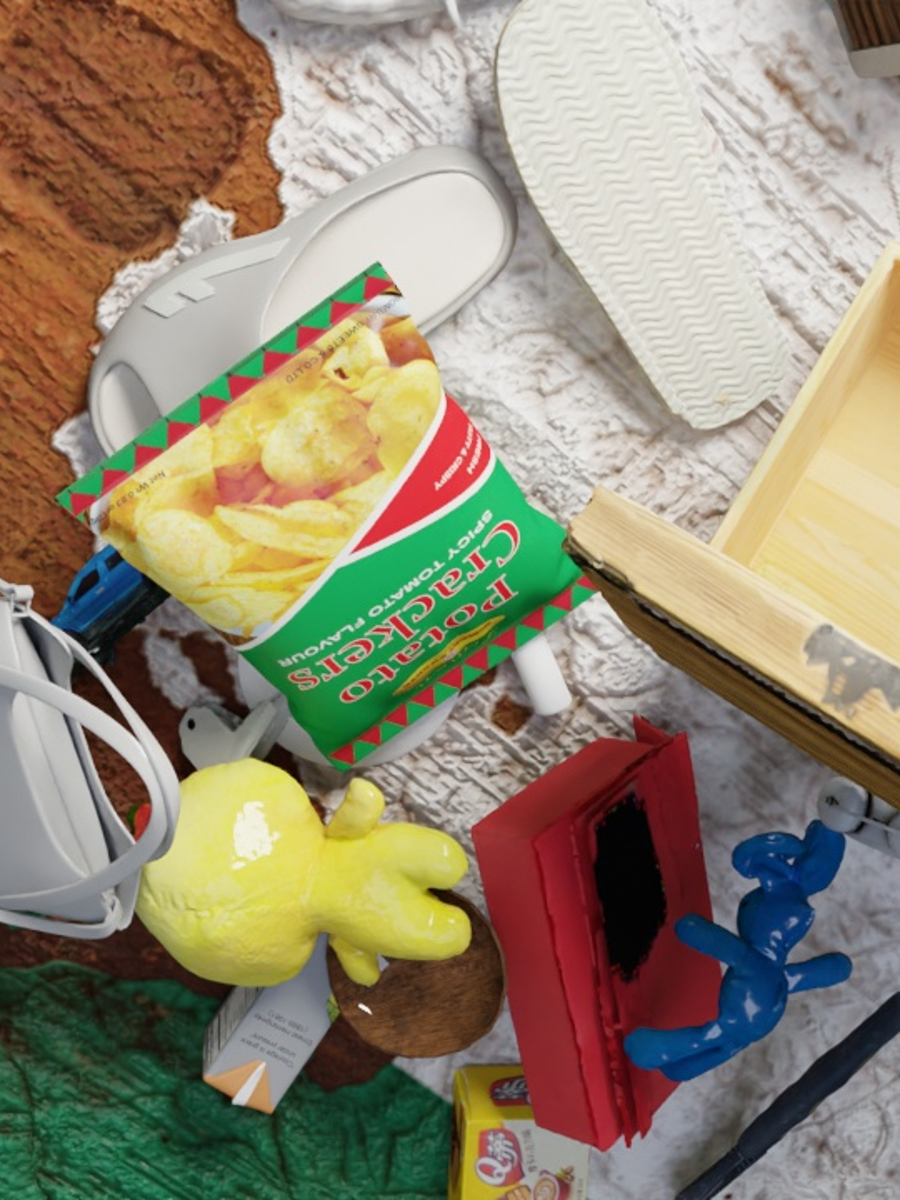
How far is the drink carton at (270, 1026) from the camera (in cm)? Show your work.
Edges: (326, 941), (223, 1093)
Real size across the view ≈ 11.2 cm
Size in the image = √((326 - 223)² + (1093 - 941)²) = 184 px
Focal length ≈ 1530 px
Depth = focal length × real size / size in the image = 1530 × 11.2 / 184 = 93.1 cm
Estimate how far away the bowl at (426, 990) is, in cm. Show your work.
Edges: (328, 973), (504, 973)
Real size across the view ≈ 10.2 cm
Size in the image = 504 - 328 = 176 px
Depth = focal length × real size / size in the image = 1530 × 10.2 / 176 = 88.7 cm
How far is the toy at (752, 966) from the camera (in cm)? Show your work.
Edges: (839, 833), (633, 1064)
Real size across the view ≈ 17.0 cm
Size in the image = √((839 - 633)² + (1064 - 833)²) = 310 px
Depth = focal length × real size / size in the image = 1530 × 17.0 / 310 = 83.9 cm
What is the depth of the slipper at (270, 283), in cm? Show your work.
Edges: (88, 405), (510, 197)
Real size across the view ≈ 25.1 cm
Size in the image = √((510 - 88)² + (405 - 197)²) = 470 px
Depth = focal length × real size / size in the image = 1530 × 25.1 / 470 = 81.7 cm
